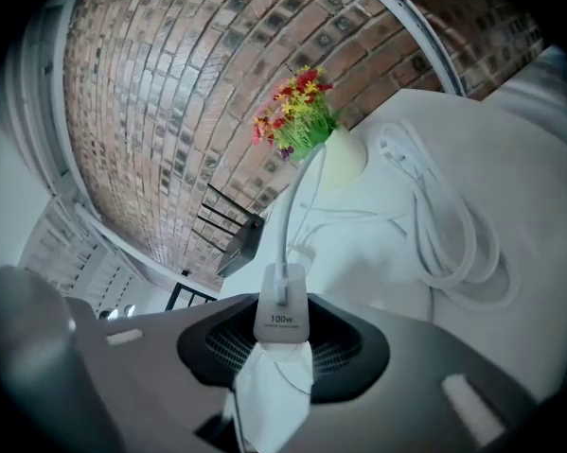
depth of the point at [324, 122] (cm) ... 16.9
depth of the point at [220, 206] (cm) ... 60.1
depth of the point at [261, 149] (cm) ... 39.5
